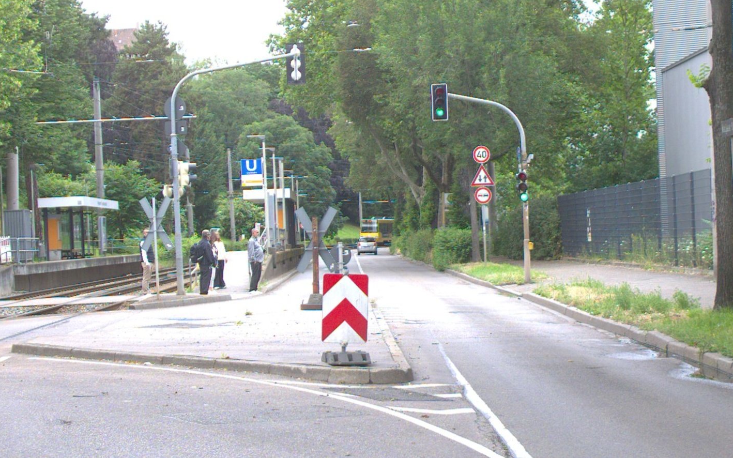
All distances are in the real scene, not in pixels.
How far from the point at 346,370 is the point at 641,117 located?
6081 cm

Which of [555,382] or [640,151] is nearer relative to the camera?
[555,382]

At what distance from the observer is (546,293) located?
40303 millimetres

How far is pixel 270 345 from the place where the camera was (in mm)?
23149

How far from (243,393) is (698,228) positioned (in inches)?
1223

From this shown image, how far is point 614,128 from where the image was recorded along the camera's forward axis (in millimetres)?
79657

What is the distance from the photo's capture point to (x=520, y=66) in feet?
206

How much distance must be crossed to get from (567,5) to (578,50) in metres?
2.19

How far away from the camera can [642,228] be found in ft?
182

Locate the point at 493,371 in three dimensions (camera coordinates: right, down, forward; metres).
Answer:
(1.47, 1.63, 20.42)

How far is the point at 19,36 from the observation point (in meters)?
57.3

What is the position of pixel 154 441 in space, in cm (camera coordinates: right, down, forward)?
(-159, 158, 1324)

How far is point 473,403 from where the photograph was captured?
1656 centimetres

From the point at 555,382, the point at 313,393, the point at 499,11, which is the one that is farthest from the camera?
the point at 499,11

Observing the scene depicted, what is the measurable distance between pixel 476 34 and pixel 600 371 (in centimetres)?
4363

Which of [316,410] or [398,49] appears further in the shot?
[398,49]

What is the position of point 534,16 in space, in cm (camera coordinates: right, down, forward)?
(625, -784, 6612)

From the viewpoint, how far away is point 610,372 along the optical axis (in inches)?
797

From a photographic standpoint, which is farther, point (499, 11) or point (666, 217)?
point (499, 11)

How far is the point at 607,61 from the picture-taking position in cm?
7625

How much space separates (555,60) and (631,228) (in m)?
8.19

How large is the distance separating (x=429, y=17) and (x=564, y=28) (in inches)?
321

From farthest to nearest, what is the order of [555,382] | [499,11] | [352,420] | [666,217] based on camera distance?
[499,11]
[666,217]
[555,382]
[352,420]
